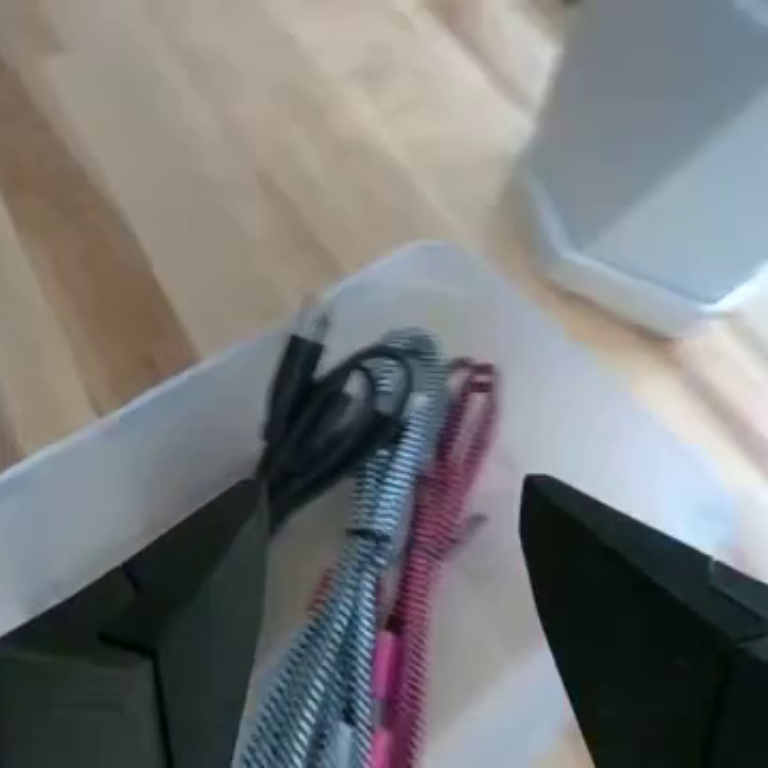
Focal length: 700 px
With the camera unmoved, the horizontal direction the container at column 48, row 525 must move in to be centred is right.
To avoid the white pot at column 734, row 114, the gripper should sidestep left.
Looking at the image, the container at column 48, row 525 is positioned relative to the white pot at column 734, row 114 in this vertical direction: down.
